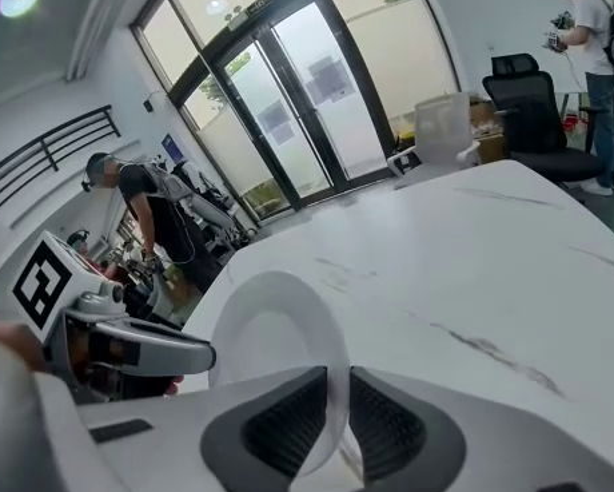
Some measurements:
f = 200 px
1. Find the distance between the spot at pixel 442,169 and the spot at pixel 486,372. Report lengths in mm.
about 1411 mm
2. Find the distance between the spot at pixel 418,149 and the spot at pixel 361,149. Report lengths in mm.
about 1223 mm
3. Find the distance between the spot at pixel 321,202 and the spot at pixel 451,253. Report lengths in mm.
about 2962 mm
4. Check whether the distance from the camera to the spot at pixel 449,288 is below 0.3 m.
yes
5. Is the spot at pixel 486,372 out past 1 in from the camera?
yes
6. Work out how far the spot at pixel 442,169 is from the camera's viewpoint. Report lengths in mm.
about 1112 mm
